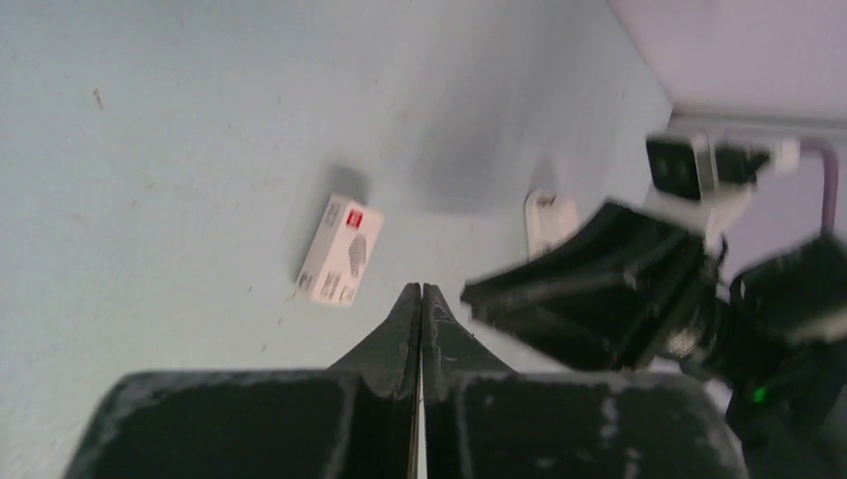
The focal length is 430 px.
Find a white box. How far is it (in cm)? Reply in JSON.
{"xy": [337, 261], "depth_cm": 21.8}
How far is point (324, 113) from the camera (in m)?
0.212
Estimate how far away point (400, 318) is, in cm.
10.8
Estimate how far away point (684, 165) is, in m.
0.252
